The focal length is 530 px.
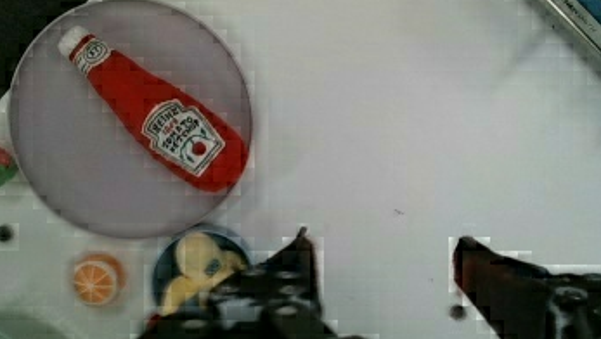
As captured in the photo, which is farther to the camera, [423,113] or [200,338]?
[423,113]

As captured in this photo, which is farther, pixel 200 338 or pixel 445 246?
pixel 445 246

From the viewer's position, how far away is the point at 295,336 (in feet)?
0.32

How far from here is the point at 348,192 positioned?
1.864 feet

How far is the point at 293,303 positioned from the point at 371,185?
46.3 centimetres

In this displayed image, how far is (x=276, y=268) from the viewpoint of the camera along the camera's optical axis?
13.3 cm

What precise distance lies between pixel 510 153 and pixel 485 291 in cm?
46.3

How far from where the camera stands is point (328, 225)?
0.57 meters

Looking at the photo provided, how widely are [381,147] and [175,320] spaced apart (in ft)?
1.59

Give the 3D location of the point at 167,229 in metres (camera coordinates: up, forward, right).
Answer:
(-0.062, 0.549, -0.138)

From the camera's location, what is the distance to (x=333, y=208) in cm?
56.8

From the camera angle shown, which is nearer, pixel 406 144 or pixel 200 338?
pixel 200 338

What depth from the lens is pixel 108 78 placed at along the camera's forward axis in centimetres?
51.9

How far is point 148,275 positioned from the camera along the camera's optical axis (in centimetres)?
55.5

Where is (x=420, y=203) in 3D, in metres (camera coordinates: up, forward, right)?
(-0.036, 0.575, 0.127)

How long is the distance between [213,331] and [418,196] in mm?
490

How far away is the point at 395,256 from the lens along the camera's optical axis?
1.882 feet

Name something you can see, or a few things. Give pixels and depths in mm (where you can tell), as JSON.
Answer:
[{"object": "ketchup bottle", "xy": [155, 125], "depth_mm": 513}, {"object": "closed oven", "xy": [593, 4]}]
